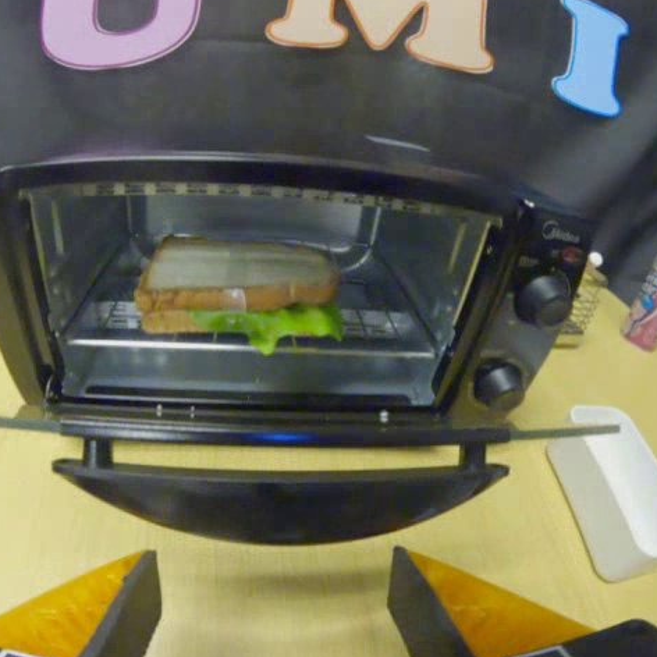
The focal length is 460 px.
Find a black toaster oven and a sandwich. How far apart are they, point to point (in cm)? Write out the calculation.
Black toaster oven: at (457, 249), depth ~ 25.0 cm
Sandwich: at (252, 288), depth ~ 24.9 cm
Offset in the image plane ~ 12.5 cm
Depth offset = 25.0 - 24.9 = 0.1 cm
Straight-line distance = sqrt(offset in the image plane**2 + depth offset**2) = sqrt(12.5**2 + 0.1**2) = 12.5 cm
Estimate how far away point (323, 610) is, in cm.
20.1
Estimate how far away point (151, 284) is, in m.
0.251
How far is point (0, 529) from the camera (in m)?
0.216
